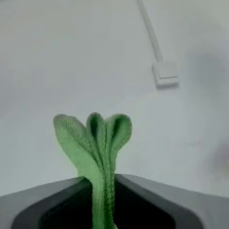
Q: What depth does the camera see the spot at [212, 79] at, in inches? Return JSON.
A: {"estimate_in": 21.1}
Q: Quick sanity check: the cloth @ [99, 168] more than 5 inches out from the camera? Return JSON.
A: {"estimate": false}
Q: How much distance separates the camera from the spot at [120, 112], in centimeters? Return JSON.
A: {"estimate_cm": 52.6}
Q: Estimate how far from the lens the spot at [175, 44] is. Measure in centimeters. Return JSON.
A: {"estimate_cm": 56.1}
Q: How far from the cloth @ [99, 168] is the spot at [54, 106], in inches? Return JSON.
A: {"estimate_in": 19.4}
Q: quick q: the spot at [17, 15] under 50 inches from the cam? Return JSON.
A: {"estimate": true}
